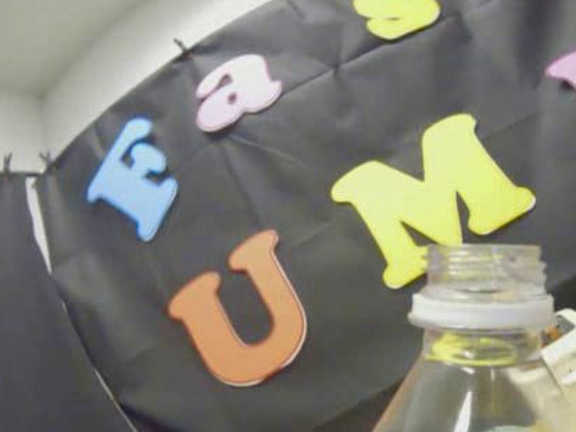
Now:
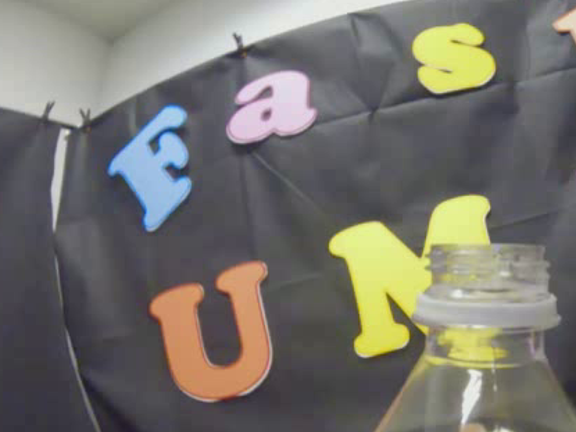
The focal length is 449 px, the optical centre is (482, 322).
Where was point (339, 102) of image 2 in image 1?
[300, 68]
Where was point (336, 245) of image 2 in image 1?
[338, 192]
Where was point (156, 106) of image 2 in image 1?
[117, 125]
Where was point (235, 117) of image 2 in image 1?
[201, 110]
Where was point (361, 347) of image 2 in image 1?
[391, 280]
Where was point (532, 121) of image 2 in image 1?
[488, 42]
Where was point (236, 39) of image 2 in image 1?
[178, 44]
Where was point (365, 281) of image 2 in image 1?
[377, 217]
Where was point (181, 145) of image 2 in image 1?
[154, 151]
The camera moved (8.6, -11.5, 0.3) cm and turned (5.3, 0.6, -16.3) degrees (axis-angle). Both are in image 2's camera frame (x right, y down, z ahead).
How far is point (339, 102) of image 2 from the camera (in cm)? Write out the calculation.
Match in image 1: (300, 68)
Lens distortion: too large to triangulate
Depth ≈ 87.7 cm
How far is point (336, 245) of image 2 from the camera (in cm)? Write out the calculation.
Match in image 1: (338, 192)
Lens distortion: too large to triangulate
Depth ≈ 86.4 cm
